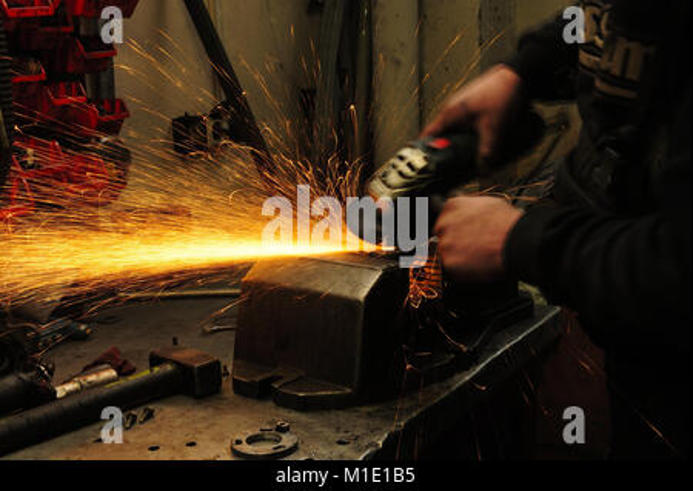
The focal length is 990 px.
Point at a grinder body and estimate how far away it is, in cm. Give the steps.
Pixel: (448, 162)
Edges: (367, 190), (544, 128)
Apparent size = √((544 - 367)² + (190 - 128)²) = 188 px
Actual size ≈ 22.9 cm
Depth = focal length × actual size / apparent size = 990 × 22.9 / 188 = 120.6 cm
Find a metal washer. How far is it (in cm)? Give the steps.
Pixel: (264, 445)
Edges: (231, 447), (297, 444)
Apparent size = √((297 - 231)² + (447 - 444)²) = 66 px
Actual size ≈ 7.6 cm
Depth = focal length × actual size / apparent size = 990 × 7.6 / 66 = 114.0 cm
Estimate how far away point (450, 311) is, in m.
1.360
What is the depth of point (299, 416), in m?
1.206
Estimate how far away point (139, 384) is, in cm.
122.8
